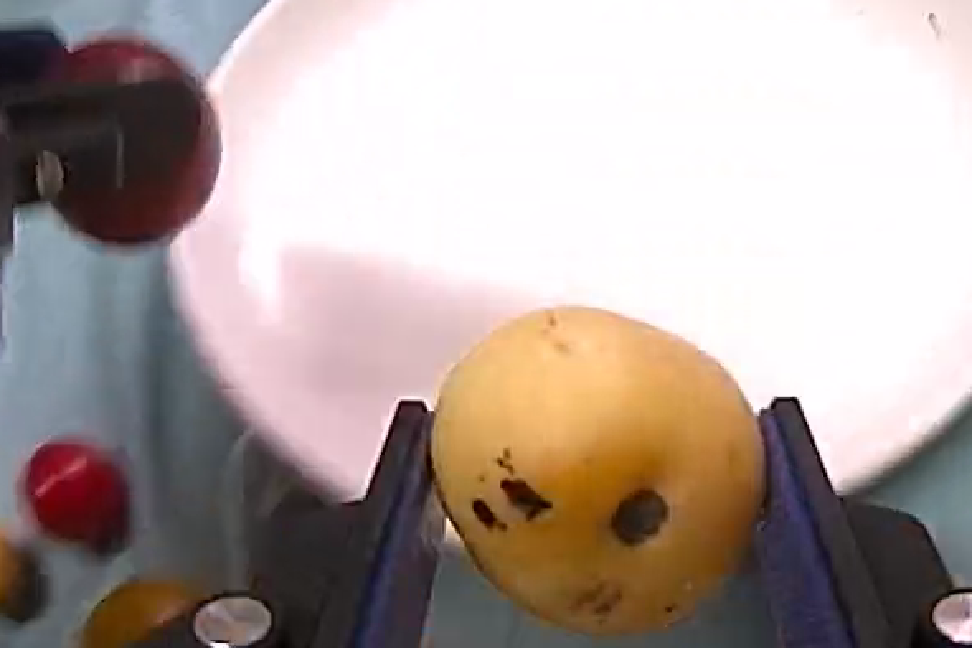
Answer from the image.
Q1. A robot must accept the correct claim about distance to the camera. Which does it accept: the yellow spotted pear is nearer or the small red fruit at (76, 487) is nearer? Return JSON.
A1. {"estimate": "the yellow spotted pear is nearer"}

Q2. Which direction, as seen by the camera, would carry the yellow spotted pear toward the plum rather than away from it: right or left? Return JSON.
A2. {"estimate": "left"}

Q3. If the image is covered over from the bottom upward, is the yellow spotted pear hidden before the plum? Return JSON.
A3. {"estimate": "yes"}

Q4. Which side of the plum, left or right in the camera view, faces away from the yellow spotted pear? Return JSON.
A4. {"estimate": "left"}

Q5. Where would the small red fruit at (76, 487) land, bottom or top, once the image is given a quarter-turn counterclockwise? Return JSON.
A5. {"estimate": "bottom"}

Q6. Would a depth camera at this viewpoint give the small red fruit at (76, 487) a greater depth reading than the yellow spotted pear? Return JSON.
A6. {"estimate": "yes"}

